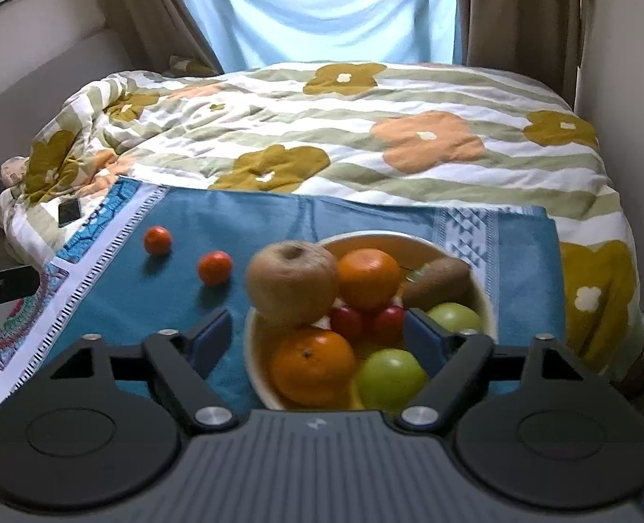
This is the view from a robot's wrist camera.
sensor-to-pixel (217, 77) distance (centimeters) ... 133.2
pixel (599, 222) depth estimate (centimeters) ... 51.9
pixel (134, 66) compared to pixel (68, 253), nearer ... pixel (68, 253)
